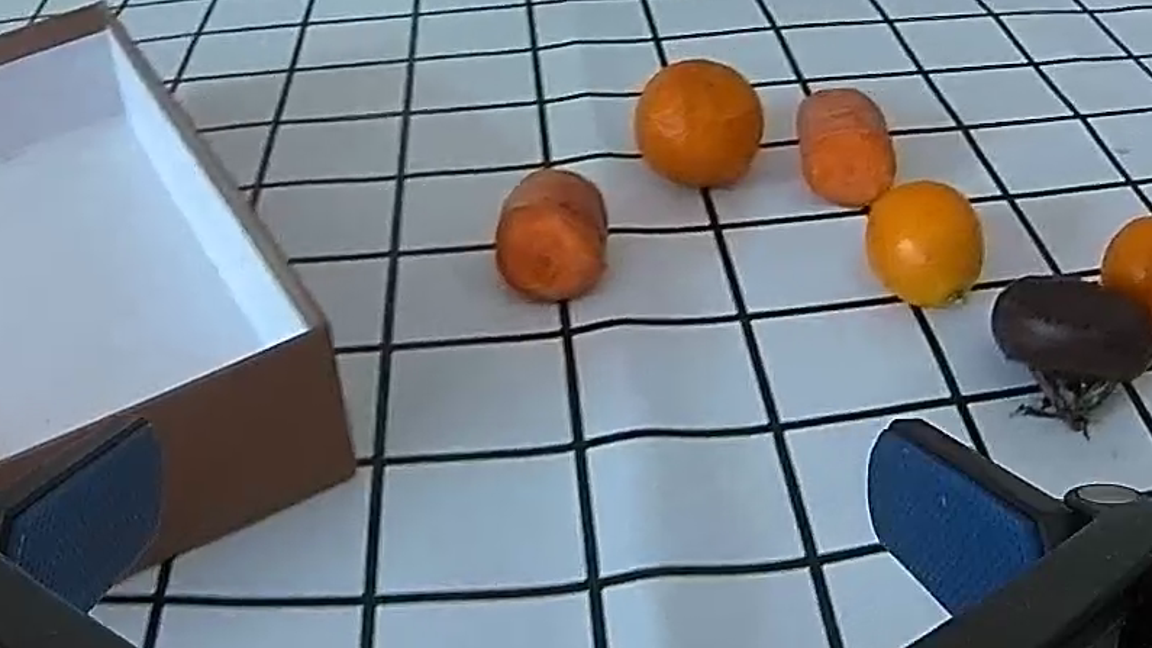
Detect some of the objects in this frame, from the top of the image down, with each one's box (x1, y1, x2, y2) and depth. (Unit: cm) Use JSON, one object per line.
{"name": "orange fruit", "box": [635, 59, 764, 188], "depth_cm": 30.8}
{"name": "orange carrot piece", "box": [797, 88, 897, 207], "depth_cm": 30.1}
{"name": "orange carrot piece", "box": [496, 170, 607, 302], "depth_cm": 27.4}
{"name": "orange fruit", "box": [865, 180, 984, 307], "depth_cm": 25.9}

